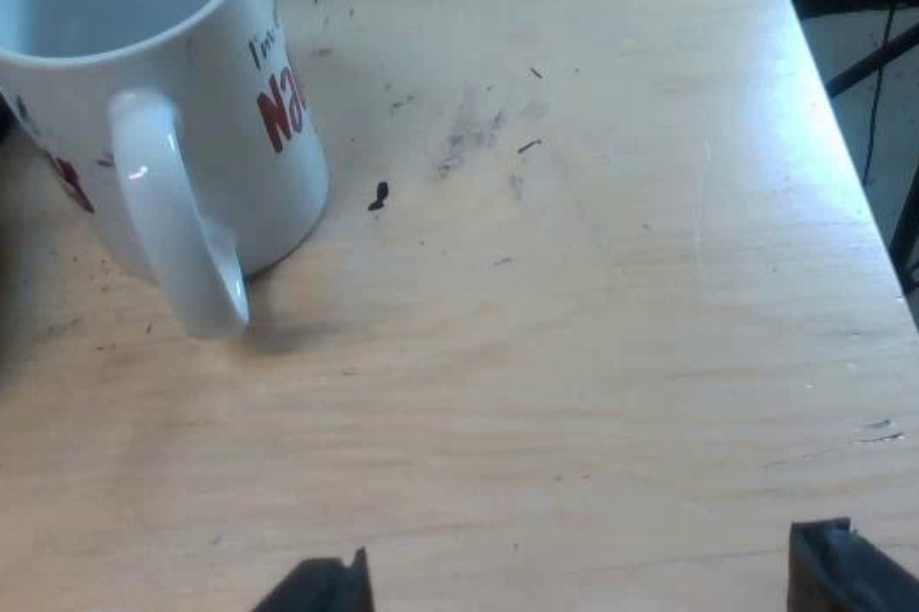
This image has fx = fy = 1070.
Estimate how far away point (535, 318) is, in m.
0.341
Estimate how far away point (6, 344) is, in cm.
34.5
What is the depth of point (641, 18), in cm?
41.6
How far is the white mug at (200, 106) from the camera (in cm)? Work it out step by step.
Real size ≈ 7.3 cm
Opposite edges: (47, 155), (293, 77)
Size in the image = √((293 − 47)² + (155 − 77)²) = 258 px
Depth = focal length × real size / size in the image = 1070 × 7.3 / 258 = 30.3 cm
